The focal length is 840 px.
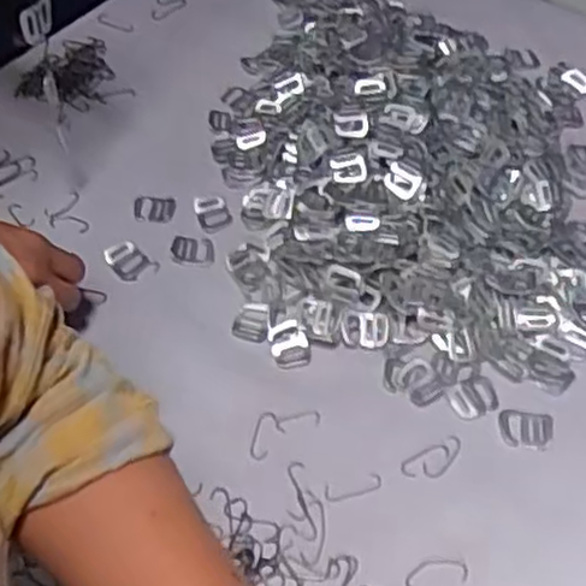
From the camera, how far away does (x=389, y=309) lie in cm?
59.9

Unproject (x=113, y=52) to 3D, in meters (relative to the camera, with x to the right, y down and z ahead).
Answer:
(-0.169, -0.227, 0.786)

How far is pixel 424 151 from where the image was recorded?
26.08 inches

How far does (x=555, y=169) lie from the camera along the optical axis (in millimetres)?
693

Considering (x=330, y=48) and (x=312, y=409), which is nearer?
(x=312, y=409)

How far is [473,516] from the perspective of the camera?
0.517 m

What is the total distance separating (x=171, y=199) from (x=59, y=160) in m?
0.108

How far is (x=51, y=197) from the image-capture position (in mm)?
668

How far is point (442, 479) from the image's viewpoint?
1.750ft

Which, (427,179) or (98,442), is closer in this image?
(98,442)

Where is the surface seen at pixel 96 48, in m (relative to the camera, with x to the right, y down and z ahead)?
(-0.186, -0.232, 0.789)

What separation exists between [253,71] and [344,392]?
13.33 inches

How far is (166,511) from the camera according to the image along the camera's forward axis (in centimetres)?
35.8

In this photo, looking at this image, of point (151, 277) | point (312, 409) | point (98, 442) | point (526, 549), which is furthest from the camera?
point (151, 277)

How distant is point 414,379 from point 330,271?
0.320ft

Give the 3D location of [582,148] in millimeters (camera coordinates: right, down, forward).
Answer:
(242, -121, 718)

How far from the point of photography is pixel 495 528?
0.512 m

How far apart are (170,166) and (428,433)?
0.305 meters

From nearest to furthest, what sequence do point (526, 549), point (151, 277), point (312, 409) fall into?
point (526, 549)
point (312, 409)
point (151, 277)

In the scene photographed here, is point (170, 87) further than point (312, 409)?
Yes

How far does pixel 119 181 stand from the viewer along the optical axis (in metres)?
0.674

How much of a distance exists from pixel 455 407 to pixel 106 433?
0.922 ft

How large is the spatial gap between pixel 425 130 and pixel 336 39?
148mm
